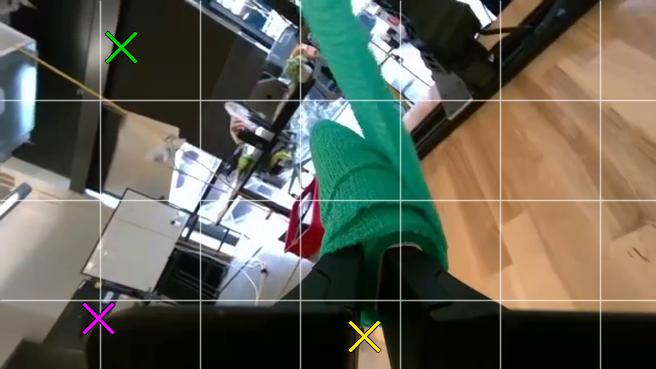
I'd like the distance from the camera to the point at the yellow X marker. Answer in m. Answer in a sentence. The point at the yellow X marker is at a depth of 0.54 meters.
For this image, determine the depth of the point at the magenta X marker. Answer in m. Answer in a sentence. Along the camera's viewing axis, the point at the magenta X marker is 2.84 meters out.
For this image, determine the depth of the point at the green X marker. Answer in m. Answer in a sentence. The range from the camera to the point at the green X marker is 3.27 meters.
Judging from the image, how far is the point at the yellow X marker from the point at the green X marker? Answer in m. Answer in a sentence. A string stretched from the point at the yellow X marker to the point at the green X marker would measure 3.84 meters.
